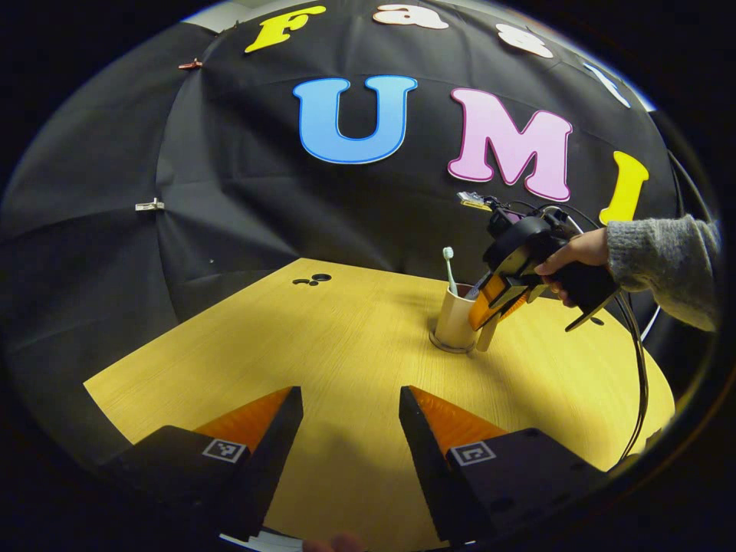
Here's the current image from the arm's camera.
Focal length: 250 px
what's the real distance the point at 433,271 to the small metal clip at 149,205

89.7 centimeters

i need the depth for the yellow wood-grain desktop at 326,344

39.0 centimeters

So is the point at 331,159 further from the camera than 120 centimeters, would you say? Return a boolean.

false

